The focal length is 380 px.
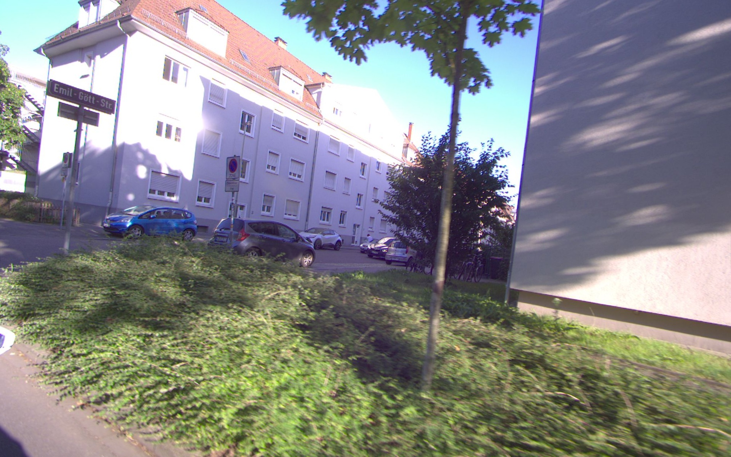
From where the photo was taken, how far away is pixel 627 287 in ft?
25.7

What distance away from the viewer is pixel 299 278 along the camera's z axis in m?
4.60

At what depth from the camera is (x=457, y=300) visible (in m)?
8.23

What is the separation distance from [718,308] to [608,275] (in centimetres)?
183

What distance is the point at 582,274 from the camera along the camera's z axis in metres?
8.28

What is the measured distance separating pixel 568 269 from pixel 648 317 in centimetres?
173

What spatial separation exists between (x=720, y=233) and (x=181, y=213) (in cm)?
1997

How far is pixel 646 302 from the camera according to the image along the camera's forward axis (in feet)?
25.1

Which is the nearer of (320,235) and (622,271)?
(622,271)

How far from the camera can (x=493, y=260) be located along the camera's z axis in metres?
18.4

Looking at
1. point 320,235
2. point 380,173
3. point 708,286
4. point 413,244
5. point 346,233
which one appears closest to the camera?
point 708,286

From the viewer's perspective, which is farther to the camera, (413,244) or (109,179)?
(109,179)

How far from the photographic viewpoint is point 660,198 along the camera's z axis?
25.1ft

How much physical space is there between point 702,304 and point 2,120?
118ft

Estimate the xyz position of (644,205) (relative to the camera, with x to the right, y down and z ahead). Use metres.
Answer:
(5.74, -0.67, 7.78)

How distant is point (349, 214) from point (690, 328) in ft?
101

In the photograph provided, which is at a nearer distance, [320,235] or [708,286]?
[708,286]

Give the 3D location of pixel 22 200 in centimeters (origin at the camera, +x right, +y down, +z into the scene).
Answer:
(-1613, -174, 1757)

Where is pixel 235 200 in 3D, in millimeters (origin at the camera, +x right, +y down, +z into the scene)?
(-8957, -2506, 25641)

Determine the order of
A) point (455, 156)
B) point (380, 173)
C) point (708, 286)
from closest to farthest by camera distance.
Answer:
point (455, 156) < point (708, 286) < point (380, 173)

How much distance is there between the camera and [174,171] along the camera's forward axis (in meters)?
21.5

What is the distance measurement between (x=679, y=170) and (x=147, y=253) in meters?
9.71

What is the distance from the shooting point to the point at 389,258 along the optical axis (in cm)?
2250
